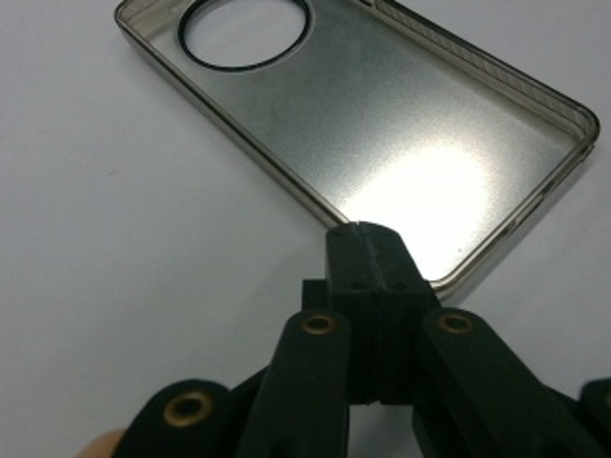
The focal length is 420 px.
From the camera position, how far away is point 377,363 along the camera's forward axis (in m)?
0.064

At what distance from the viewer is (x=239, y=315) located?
11.3 cm

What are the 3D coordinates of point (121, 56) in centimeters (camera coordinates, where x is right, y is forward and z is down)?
(-7.7, 17.6, -7.2)

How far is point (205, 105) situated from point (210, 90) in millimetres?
10

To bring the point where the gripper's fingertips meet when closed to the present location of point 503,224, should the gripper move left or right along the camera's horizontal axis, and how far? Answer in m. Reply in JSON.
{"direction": "right", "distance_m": 0.041}

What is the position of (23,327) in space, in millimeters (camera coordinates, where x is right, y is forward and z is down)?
(-79, 119, 28)

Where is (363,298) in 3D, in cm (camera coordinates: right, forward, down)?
(0.9, 6.3, 1.1)

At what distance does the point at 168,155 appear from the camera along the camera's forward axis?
0.145 m

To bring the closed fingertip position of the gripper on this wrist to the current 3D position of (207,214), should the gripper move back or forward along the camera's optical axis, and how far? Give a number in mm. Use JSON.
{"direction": "forward", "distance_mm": 18}

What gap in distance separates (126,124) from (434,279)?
12.1cm

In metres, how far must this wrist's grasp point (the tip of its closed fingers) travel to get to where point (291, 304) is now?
0.023

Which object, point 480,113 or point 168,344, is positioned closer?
point 168,344

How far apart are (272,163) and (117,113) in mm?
68

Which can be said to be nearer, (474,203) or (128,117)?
(474,203)

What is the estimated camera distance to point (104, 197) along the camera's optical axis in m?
0.139

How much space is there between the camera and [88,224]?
13.4 cm

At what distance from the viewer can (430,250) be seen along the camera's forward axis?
115 millimetres

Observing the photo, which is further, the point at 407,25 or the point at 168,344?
the point at 407,25

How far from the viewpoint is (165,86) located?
163mm

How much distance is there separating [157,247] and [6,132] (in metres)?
0.086

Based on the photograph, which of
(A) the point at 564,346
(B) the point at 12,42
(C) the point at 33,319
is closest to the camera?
(A) the point at 564,346

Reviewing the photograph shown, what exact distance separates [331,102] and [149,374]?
0.343ft

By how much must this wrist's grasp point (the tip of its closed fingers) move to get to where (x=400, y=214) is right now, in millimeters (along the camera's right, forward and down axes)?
(13, 9, -12)

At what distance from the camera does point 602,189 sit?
11.8cm

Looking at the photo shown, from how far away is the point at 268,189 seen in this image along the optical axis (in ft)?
0.436

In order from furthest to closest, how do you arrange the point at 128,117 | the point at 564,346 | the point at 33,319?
the point at 128,117 → the point at 33,319 → the point at 564,346

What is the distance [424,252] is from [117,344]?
0.087m
